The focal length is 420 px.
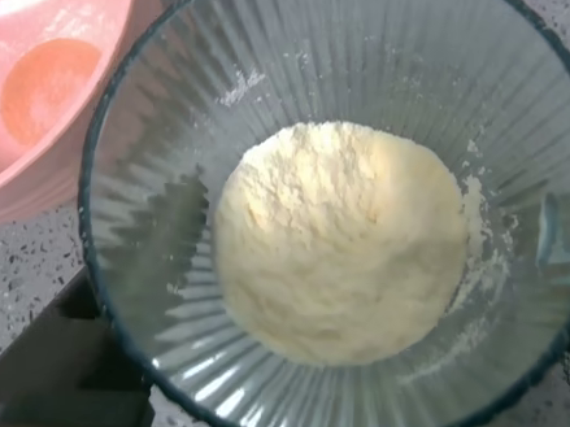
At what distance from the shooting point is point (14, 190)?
123 millimetres

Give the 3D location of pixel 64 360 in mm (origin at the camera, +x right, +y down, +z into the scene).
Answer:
(-35, 23, 70)

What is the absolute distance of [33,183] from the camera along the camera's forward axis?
0.12 m

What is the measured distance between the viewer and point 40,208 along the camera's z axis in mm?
146

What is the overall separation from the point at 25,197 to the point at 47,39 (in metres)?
0.11

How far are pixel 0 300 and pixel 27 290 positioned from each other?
13 mm

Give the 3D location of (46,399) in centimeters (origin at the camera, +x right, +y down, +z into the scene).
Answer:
(-3.5, 2.7, 6.5)

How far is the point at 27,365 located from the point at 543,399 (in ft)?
0.53

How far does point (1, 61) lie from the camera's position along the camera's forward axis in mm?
204

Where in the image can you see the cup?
[349,196]

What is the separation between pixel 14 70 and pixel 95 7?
0.157 ft

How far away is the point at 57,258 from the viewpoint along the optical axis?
0.622 ft

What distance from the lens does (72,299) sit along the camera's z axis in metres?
0.08

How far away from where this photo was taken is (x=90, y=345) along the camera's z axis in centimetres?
7.3

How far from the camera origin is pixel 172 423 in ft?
0.55
